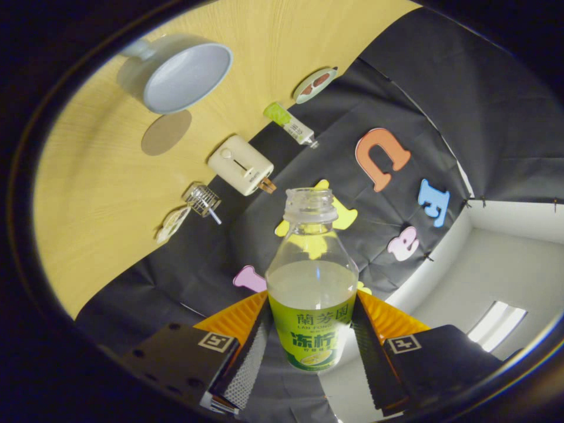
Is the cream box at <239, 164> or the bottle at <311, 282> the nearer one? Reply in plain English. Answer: The bottle is closer to the camera.
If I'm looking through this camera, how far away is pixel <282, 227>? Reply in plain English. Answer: Somewhere near 0.857 metres.
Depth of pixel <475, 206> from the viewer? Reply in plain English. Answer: Maybe 0.986 metres.
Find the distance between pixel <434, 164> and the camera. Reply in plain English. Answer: Around 0.848 metres.
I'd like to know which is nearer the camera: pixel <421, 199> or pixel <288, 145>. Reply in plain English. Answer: The closer one is pixel <288, 145>.
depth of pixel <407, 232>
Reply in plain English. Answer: Approximately 0.949 metres.
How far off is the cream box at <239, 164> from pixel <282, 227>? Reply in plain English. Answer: About 0.430 metres, straight-line.
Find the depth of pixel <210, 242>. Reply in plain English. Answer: Roughly 0.840 metres from the viewpoint.
